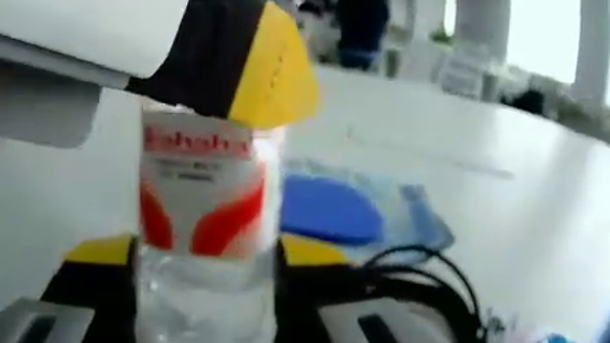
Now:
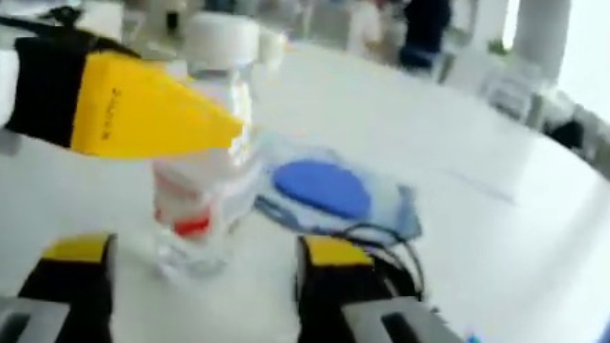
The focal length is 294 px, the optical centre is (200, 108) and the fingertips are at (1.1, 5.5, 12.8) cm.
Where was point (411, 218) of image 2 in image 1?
[435, 225]
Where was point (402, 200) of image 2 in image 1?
[414, 205]
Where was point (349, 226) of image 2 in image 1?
[373, 255]
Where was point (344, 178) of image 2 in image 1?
[341, 194]
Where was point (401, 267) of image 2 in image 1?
[440, 285]
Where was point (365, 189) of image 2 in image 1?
[369, 201]
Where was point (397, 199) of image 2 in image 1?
[406, 204]
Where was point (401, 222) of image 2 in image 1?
[424, 232]
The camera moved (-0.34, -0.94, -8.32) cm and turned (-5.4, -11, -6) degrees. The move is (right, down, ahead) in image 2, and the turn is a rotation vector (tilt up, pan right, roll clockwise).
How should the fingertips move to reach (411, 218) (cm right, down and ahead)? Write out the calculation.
Same point in image 1: (435, 225)
Lens distortion: too large to triangulate
Estimated depth ≈ 21.3 cm
Right of the camera ≈ 20.2 cm
Down from the camera ≈ 10.6 cm
From the fingertips = (right, down, depth) − fingertips = (20.2, 10.6, 21.3) − (1.1, 5.5, 12.8) = (19.1, 5.1, 8.5) cm
Between the fingers? no
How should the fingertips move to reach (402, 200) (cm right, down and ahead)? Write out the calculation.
Same point in image 1: (414, 205)
Lens distortion: large, but it mostly cancels out here
With the camera's turn undone = (414, 205) rotated by (5.4, 11, 6) degrees = (493, 217)
Shift in x = 493 − 402 = 91 px
Pixels from centre = 493 − 200 = 293 px
Depth = (focal length × move right − pixels from centre × move ahead) ÷ shift = (294 × (-0.34) − 293 × (-8.32)) ÷ 91 = (-99.96 − (-2437.76)) ÷ 91 = 2337.8 ÷ 91 = 25.7 cm
Right of the camera ≈ 22.4 cm
Down from the camera ≈ 10.2 cm
From the fingertips = (right, down, depth) − fingertips = (22.4, 10.2, 25.7) − (1.1, 5.5, 12.8) = (21.3, 4.7, 12.9) cm
Between the fingers? no
